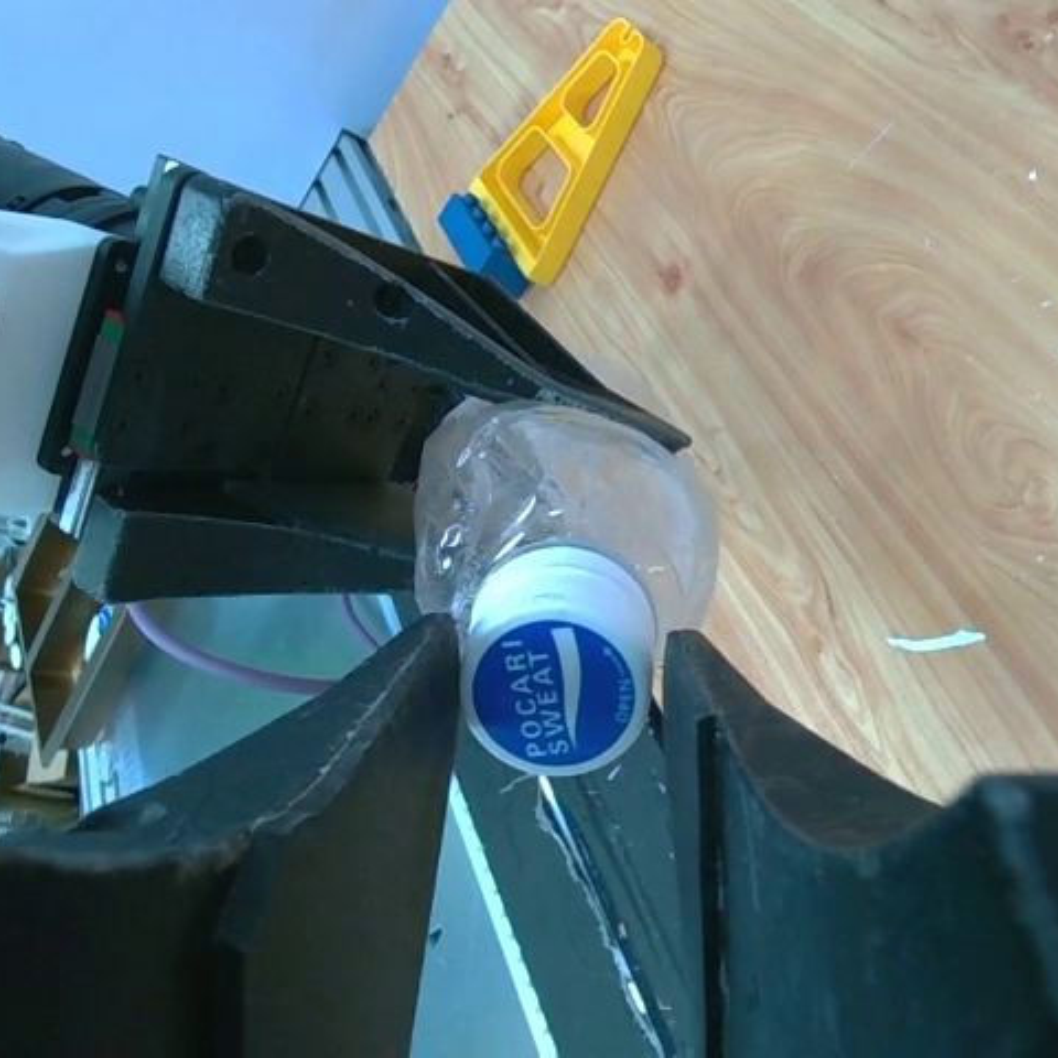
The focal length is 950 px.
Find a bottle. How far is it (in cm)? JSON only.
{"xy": [563, 512], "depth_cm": 17.6}
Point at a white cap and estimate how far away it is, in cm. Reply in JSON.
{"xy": [563, 627], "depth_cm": 13.8}
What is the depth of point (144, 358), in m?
0.185
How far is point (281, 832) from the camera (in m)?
0.069
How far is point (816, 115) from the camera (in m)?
0.391
